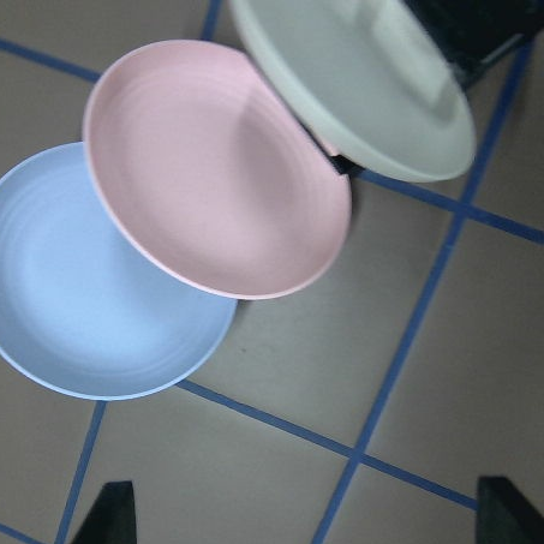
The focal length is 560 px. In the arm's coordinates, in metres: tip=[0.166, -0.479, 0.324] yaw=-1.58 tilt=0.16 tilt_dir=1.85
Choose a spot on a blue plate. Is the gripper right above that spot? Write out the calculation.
Blue plate: pixel (72, 306)
Where the gripper would land: (335, 295)
Error right in the picture ≈ -0.219 m
Error up in the picture ≈ -0.002 m
Picture right, in the arm's axes = (cos(yaw), sin(yaw)) = (cos(-1.58), sin(-1.58)) = (-0.009, -1.000)
Picture up, in the arm's axes = (-sin(yaw), cos(yaw)) = (1.000, -0.009)
Move = error right × picture right + error up × picture up = -0.219 × (-0.009, -1.000) + (-0.002) × (1.000, -0.009) = (0.000, 0.219) m
Target = tip + move = (0.166, -0.479) + (0.000, 0.219) = (0.166, -0.260) m
Distance to move = √(0.000² + 0.219²) = 0.219 m
Lined up (within 0.02 m)? 0.219 ≥ 0.02, so no
